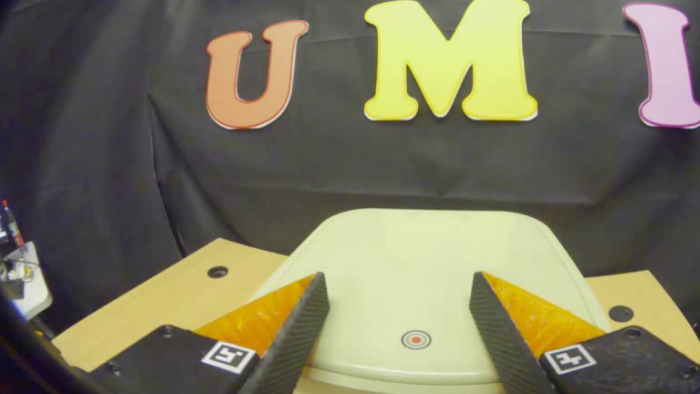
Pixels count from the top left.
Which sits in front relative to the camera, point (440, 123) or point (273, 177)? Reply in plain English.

Weighing point (440, 123) against point (273, 177) for camera distance, the nearer is point (440, 123).

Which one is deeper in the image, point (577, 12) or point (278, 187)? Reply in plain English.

Checking point (278, 187) against point (577, 12), the farther from the camera turns out to be point (278, 187).

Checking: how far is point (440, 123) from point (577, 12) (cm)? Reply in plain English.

As the crow flies, point (440, 123) to point (577, 12) is 40.2 cm.

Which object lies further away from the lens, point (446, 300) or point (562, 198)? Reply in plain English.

In terms of distance to the camera, between point (446, 300) and point (562, 198) the larger belongs to point (562, 198).

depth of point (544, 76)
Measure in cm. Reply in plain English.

Point (544, 76) is at a depth of 40.5 cm.

